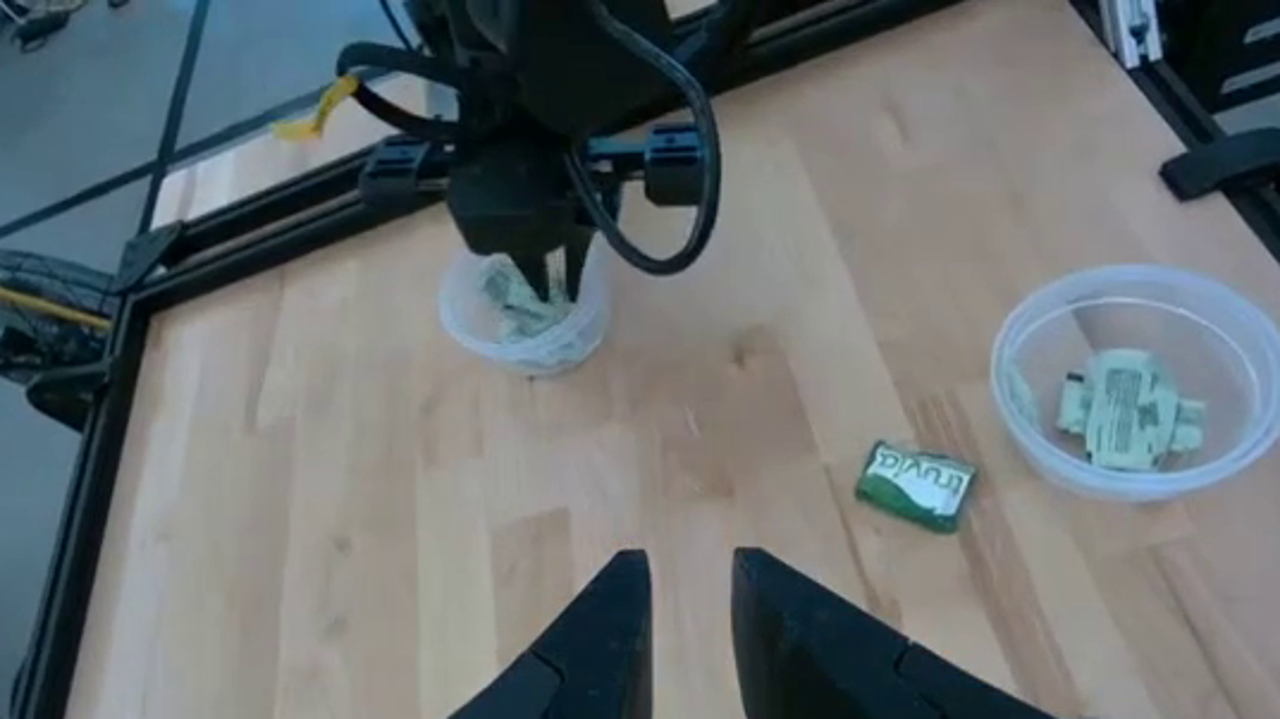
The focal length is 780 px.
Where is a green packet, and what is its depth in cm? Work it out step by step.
Location: (918, 486)
Opposite edges: (865, 468), (962, 500)
Apparent span = √((962 - 865)² + (500 - 468)²) = 102 px
True span ≈ 4.6 cm
Depth = focal length × true span / apparent span = 780 × 4.6 / 102 = 35.2 cm
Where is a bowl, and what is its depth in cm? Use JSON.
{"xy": [1092, 326], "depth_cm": 38.5}
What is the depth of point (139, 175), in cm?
269.7
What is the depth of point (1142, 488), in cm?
30.0
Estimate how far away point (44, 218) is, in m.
2.771
